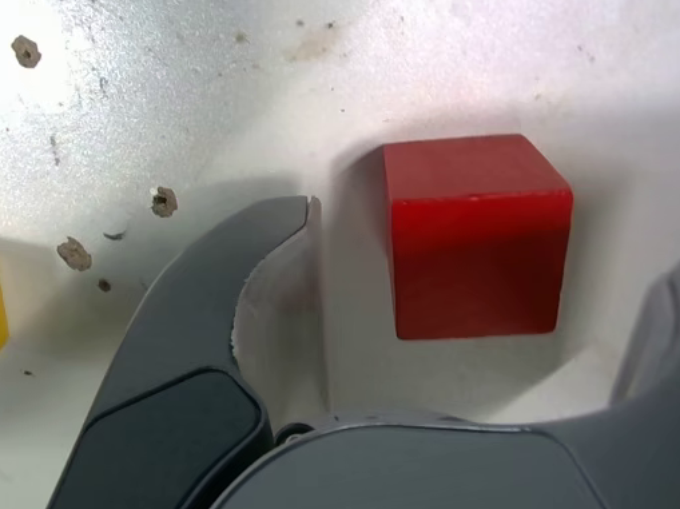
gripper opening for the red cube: 40 millimeters.
